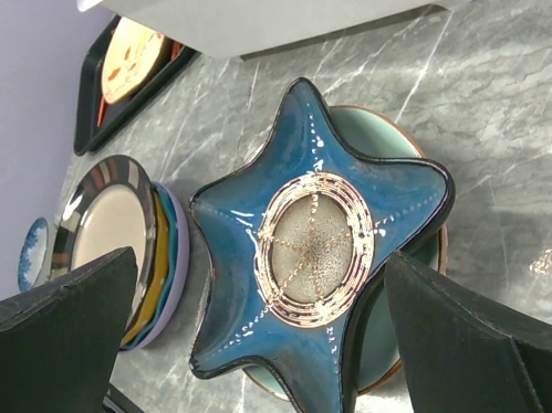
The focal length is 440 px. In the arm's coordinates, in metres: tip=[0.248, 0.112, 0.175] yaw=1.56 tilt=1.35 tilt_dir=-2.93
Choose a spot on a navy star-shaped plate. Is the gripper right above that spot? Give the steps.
Navy star-shaped plate: pixel (294, 279)
Spot straight below the gripper: (464, 309)
Offset right in the image ≈ -0.094 m
Offset up in the image ≈ 0.025 m
Image right, in the arm's axes = (cos(yaw), sin(yaw)) = (cos(1.56), sin(1.56)) = (0.011, 1.000)
Image up, in the arm's axes = (-sin(yaw), cos(yaw)) = (-1.000, 0.011)
Move = offset right × image right + offset up × image up = -0.094 × (0.011, 1.000) + 0.025 × (-1.000, 0.011) = (-0.026, -0.094) m
Target = tip + move = (0.248, 0.112) + (-0.026, -0.094) = (0.222, 0.018) m
Length of the move = √((-0.026)² + (-0.094)²) = 0.098 m
Lined up (within 0.02 m)? 0.098 ≥ 0.02, so no
